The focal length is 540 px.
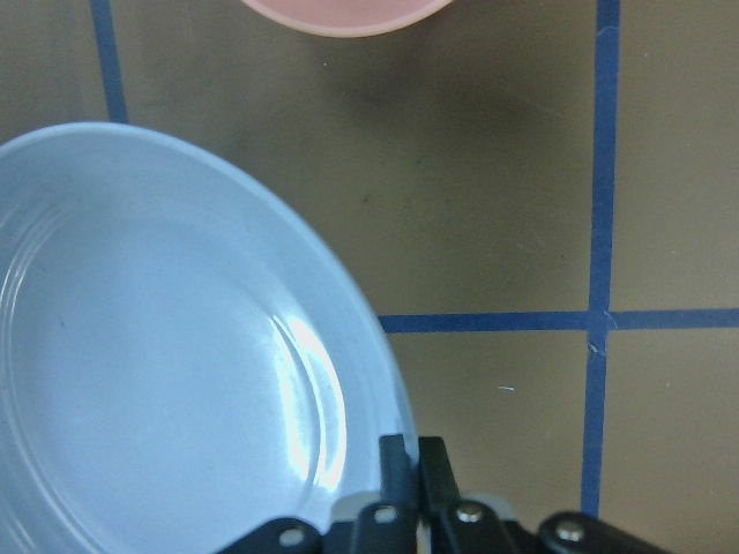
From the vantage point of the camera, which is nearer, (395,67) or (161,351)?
(161,351)

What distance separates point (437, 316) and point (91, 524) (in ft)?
0.595

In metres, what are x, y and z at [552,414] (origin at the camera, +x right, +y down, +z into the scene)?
(0.096, 0.073, 0.286)

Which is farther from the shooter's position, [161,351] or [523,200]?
[523,200]

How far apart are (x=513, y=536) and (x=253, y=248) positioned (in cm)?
12.7

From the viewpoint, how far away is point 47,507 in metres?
0.222

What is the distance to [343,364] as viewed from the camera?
19.7cm

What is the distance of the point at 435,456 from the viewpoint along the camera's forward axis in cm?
14.3

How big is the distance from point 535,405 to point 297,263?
16.3cm

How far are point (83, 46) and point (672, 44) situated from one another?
280 millimetres

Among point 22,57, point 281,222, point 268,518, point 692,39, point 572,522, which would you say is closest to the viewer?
point 572,522

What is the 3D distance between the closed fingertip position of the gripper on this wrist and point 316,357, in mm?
59

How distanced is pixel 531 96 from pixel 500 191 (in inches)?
1.78

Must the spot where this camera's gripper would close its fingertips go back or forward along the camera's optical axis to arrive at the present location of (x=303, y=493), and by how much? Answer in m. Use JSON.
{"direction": "forward", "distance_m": 0.051}

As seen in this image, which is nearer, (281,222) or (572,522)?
(572,522)

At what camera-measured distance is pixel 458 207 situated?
0.265 metres

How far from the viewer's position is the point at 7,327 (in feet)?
0.694

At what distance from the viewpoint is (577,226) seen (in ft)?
0.855

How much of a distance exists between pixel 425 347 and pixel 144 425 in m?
0.141

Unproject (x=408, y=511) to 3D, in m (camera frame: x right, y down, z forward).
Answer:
(0.008, 0.051, 0.116)

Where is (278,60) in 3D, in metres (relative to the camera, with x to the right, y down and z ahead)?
(-0.045, -0.104, 0.259)

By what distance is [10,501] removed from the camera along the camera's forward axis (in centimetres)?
22.0

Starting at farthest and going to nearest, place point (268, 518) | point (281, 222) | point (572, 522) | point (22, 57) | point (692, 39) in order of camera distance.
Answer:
1. point (22, 57)
2. point (692, 39)
3. point (268, 518)
4. point (281, 222)
5. point (572, 522)

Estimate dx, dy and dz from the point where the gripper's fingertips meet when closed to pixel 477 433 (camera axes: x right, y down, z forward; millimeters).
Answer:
(46, 28, 134)

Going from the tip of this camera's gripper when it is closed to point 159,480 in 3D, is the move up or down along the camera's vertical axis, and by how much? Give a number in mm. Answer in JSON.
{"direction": "down", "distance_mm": 24}

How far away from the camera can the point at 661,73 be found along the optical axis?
240mm

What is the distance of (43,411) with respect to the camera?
0.725ft
